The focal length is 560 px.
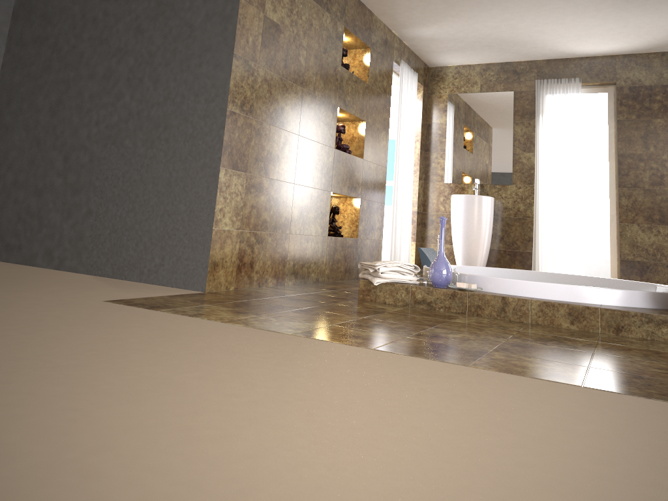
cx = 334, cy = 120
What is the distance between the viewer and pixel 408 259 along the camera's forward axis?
237 inches

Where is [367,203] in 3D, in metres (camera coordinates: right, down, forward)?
(0.31, 0.76, 5.23)

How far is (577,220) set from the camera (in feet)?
19.2

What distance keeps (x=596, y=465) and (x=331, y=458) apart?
499 mm

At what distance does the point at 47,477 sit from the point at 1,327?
4.01 feet

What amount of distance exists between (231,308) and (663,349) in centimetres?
193

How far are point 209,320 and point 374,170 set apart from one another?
3.26 m

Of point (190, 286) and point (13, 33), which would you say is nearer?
point (190, 286)

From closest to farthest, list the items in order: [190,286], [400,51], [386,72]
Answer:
1. [190,286]
2. [386,72]
3. [400,51]

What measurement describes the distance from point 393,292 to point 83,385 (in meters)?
2.29

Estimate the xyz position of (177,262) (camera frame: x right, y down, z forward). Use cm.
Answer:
(-93, 84, 333)

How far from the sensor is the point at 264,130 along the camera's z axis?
12.3 ft

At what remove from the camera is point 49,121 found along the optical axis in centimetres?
414

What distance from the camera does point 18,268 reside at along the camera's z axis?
3.70m

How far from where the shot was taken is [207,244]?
326 cm

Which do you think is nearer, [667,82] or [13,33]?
[13,33]

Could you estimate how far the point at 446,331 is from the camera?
2.49 m

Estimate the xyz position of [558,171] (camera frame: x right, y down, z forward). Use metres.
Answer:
(2.41, 0.55, 6.07)

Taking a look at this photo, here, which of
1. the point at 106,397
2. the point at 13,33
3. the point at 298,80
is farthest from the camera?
the point at 13,33

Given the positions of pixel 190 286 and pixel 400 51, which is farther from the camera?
pixel 400 51

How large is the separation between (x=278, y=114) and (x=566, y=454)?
9.90ft

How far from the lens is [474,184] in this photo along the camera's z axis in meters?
6.45

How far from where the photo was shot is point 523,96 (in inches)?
252
